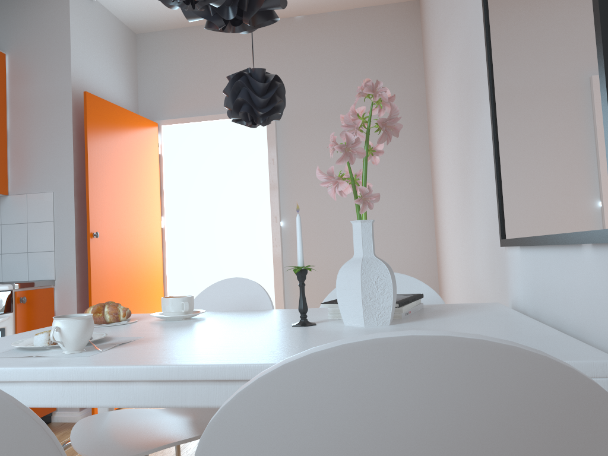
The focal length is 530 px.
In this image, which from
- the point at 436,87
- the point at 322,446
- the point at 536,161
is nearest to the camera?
the point at 322,446

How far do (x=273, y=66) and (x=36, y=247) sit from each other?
2.13m

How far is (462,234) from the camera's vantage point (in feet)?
7.86

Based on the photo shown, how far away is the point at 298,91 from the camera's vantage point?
3.99 meters

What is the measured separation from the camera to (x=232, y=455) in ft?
1.61

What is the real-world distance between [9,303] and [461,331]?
8.56 ft

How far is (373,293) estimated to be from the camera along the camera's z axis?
116cm

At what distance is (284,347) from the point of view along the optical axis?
0.96m

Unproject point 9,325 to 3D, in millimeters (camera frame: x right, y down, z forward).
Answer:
(-1513, 563, 2861)

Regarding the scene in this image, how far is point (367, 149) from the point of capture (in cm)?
123

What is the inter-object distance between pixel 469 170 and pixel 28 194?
8.76 ft

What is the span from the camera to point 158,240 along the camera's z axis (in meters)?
4.03

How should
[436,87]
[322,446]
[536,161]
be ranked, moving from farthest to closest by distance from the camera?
[436,87] > [536,161] > [322,446]

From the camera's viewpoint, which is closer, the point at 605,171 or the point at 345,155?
the point at 605,171

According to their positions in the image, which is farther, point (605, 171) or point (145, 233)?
point (145, 233)

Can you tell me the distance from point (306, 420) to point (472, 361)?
15cm

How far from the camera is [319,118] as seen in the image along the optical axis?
3.95 m

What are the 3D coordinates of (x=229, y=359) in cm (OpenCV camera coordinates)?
(-10, 23, 87)

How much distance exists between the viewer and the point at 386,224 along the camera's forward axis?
381 cm

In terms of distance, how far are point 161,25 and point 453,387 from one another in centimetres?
423

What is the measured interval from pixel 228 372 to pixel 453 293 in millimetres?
2288

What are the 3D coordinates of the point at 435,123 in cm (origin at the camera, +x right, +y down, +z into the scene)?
(91, -61, 326)

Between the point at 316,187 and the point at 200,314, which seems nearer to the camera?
the point at 200,314
